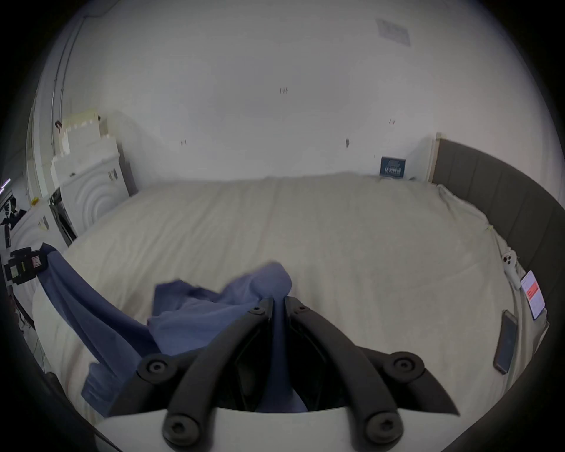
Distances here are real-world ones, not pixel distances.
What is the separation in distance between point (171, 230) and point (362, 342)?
0.555 meters

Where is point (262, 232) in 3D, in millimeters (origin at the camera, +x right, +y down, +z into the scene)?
(-53, 15, 423)

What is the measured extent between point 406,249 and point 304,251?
252mm

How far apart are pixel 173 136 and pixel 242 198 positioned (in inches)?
29.52

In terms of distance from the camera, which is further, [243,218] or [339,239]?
[243,218]

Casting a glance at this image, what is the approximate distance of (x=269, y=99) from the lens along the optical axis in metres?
0.705

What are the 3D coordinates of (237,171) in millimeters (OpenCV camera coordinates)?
(-267, -326, 935)

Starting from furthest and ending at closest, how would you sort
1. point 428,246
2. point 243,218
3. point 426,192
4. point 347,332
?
1. point 426,192
2. point 243,218
3. point 428,246
4. point 347,332

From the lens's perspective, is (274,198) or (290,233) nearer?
(290,233)

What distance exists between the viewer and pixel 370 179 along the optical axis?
2.475ft

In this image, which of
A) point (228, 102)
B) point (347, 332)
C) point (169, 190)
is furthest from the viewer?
point (169, 190)

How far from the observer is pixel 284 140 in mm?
823

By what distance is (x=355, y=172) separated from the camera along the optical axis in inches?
34.65

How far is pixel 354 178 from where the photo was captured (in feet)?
2.528

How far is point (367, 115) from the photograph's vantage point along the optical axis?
0.697m

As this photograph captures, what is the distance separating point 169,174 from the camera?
3.161 ft

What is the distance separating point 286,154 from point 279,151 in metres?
0.039

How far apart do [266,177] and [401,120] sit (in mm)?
878

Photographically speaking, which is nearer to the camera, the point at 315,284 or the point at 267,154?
the point at 315,284

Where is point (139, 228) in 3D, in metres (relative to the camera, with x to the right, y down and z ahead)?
(-0.528, 0.006, 0.472)

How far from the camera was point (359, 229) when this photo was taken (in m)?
0.408

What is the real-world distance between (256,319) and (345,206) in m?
0.502

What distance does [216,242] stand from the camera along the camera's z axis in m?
0.394
